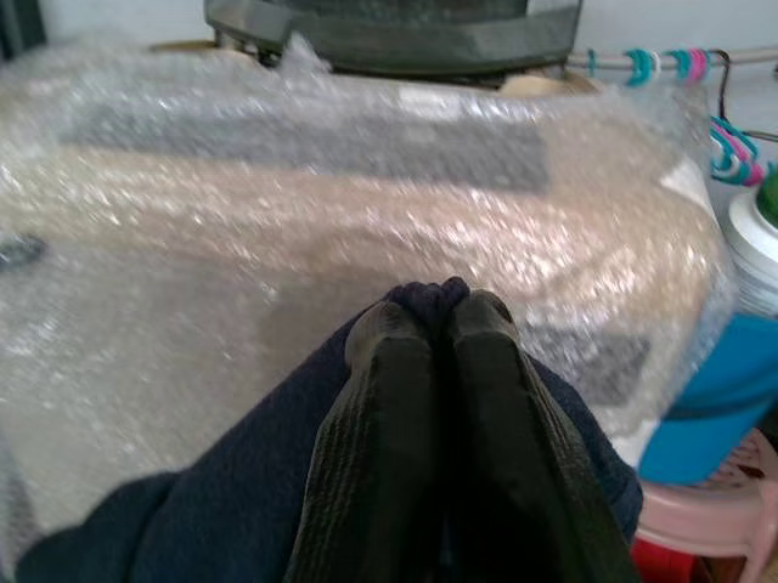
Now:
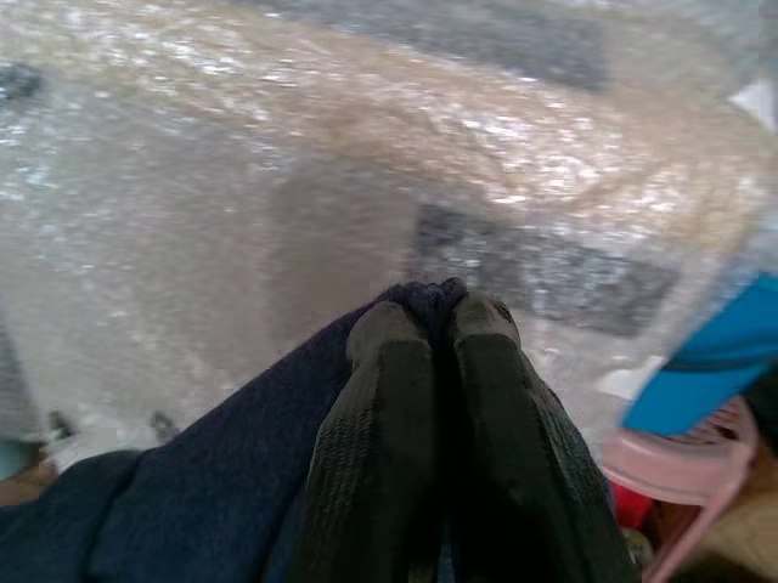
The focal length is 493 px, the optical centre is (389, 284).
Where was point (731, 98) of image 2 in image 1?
[659, 182]
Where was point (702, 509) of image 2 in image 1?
[746, 558]
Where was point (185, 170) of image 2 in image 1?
[180, 309]
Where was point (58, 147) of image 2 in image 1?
[65, 301]
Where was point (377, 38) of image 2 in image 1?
[340, 173]
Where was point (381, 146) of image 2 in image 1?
[355, 266]
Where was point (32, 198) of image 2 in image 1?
[42, 350]
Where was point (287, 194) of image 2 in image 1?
[276, 319]
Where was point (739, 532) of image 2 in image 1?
out of view
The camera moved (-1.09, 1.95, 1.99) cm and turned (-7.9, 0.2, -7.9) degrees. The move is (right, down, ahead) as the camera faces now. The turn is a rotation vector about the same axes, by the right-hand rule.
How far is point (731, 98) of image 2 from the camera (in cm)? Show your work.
Match in image 1: (659, 182)
Lens distortion: small
Without the rotation = (659, 182) rotated by (7.9, -0.2, 7.9) degrees = (682, 149)
Parallax in y = 149 - 98 = 51 px
Pixels from centre = 149 - 284 = -135 px
Depth = (focal length * move down - pixels from centre * move ahead) / parallax = (493 * 1.95 - (-135) * 1.99) / 51 = (961.35 - (-268.65)) / 51 = 1230 / 51 = 24.1 cm
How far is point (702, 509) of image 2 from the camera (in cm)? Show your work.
Match in image 1: (746, 558)
Lens distortion: small
Without the rotation = (746, 558) rotated by (7.9, -0.2, 7.9) degrees = (685, 516)
Parallax in x = 685 - 702 = -17 px
Pixels from centre = 685 - 389 = 296 px
Depth = (focal length * move right - pixels from centre * move ahead) / parallax = (493 * (-1.09) - 296 * 1.99) / (-17) = (-537.37 - 589.04) / (-17) = -1126.41 / (-17) = 66.3 cm
